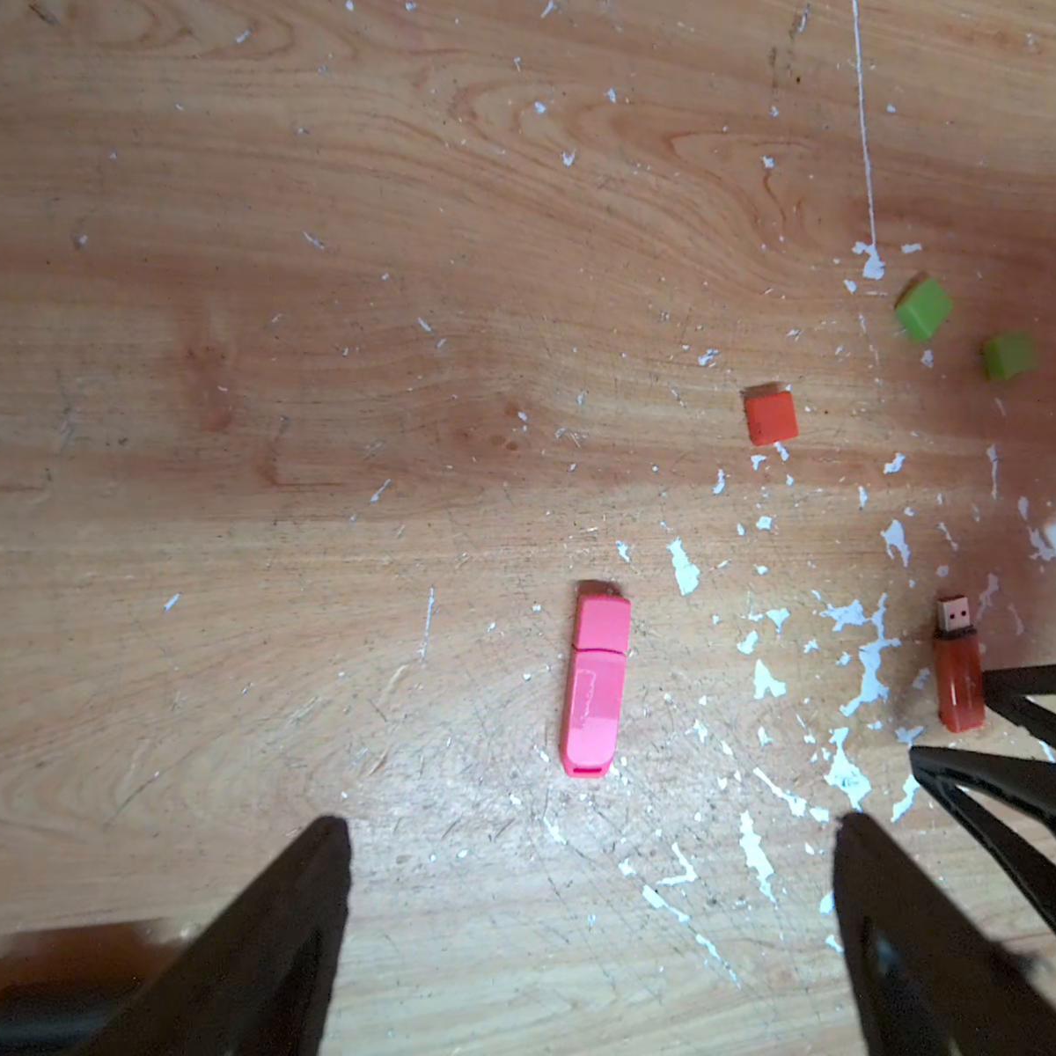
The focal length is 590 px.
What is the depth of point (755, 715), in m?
0.231
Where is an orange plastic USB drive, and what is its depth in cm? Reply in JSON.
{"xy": [954, 640], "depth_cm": 24.9}
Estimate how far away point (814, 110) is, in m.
0.233
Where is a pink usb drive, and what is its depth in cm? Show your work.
Position in the image: (602, 610)
Edges: (585, 777), (607, 594)
Span in the image = √((607 − 585)² + (777 − 594)²) = 184 px
Real span ≈ 6.1 cm
Depth = focal length × real span ÷ span in the image = 590 × 6.1 ÷ 184 = 19.6 cm
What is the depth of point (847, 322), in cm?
23.8
